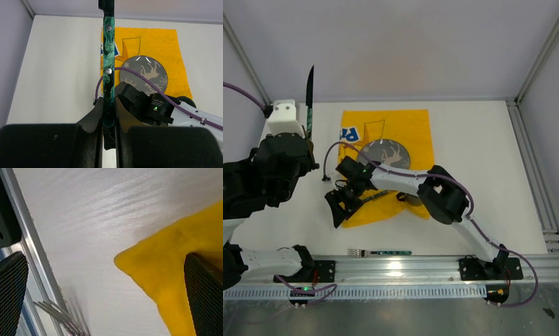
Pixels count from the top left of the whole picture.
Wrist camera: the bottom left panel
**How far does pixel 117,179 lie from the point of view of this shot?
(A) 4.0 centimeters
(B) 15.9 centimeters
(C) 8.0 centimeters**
(B) 15.9 centimeters

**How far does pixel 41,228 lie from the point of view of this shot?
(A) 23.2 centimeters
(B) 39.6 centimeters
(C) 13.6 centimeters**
(A) 23.2 centimeters

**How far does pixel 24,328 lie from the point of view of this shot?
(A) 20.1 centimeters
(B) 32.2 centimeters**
(B) 32.2 centimeters

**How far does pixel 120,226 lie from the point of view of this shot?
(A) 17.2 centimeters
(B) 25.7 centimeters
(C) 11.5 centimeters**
(A) 17.2 centimeters

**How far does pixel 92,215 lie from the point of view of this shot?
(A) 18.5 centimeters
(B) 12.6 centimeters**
(A) 18.5 centimeters

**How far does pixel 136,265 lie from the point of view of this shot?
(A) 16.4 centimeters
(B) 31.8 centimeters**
(A) 16.4 centimeters

